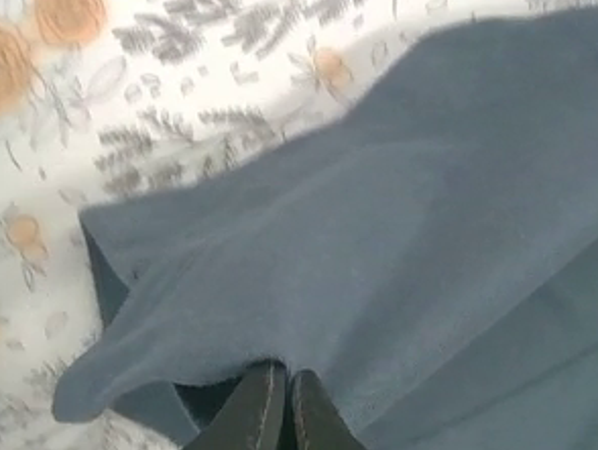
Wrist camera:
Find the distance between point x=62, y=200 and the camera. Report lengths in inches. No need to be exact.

12

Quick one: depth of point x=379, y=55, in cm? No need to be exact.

33

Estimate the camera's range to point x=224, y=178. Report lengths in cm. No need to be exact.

31

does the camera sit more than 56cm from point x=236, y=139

no

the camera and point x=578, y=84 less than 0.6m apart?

yes

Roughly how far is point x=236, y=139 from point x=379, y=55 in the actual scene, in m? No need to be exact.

0.07

